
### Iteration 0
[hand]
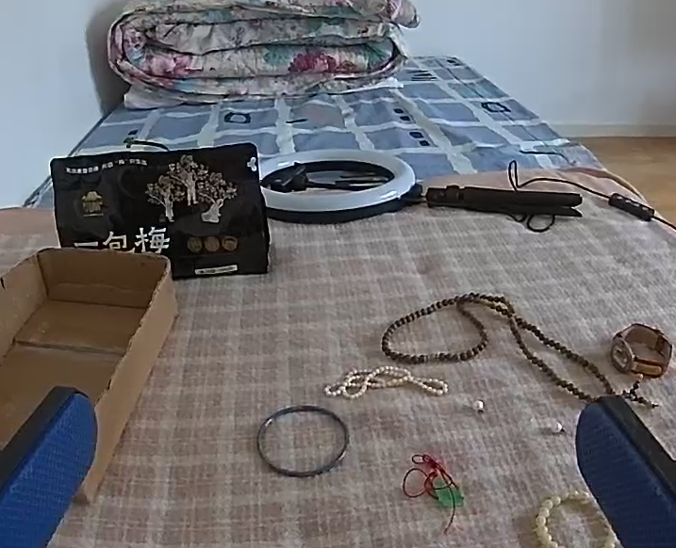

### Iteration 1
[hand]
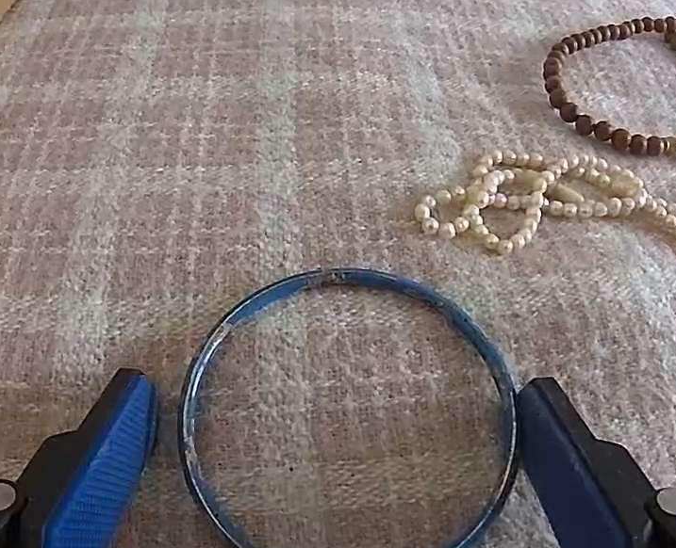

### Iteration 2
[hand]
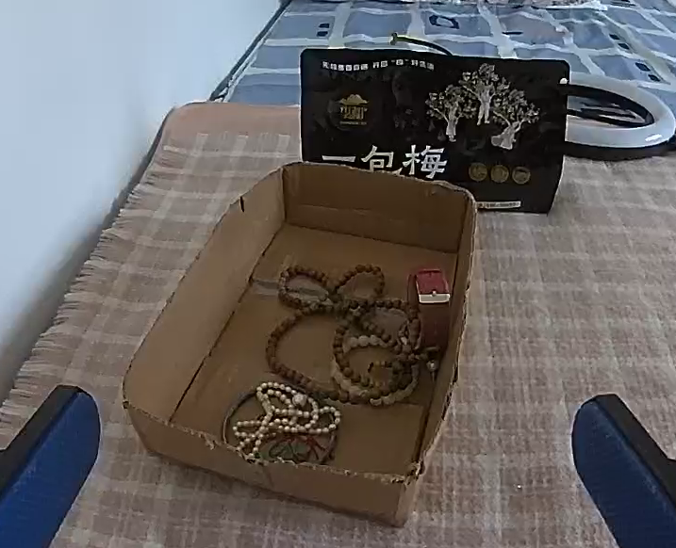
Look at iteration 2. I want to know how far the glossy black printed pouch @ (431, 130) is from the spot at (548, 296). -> 17.4 cm
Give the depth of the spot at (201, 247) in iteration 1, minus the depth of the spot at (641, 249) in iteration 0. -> -51.4 cm
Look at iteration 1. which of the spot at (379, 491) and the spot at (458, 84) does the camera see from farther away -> the spot at (458, 84)
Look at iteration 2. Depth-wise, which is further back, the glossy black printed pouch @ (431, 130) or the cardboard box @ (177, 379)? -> the glossy black printed pouch
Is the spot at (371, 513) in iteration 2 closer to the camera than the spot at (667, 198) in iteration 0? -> yep
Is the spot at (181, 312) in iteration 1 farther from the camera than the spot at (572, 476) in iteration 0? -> nope
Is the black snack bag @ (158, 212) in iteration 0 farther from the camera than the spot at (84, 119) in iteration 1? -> yep
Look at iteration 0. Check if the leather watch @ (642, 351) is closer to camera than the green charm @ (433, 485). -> nope
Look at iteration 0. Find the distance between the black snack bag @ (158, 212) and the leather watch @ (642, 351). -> 50.8 cm
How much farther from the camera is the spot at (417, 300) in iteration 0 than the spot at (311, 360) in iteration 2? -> 19.4 cm
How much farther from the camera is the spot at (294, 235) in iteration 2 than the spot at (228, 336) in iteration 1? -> 36.4 cm
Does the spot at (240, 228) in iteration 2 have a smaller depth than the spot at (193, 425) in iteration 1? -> nope
